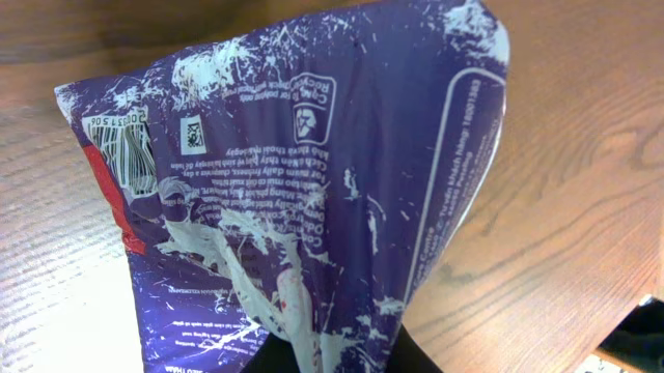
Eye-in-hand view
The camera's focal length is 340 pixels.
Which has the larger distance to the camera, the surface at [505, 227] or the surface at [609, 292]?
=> surface at [609, 292]
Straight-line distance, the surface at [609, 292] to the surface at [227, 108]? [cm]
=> 53.8
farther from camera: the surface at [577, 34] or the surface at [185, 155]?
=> surface at [577, 34]
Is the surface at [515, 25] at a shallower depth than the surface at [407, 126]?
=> no
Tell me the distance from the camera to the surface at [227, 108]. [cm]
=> 7.0
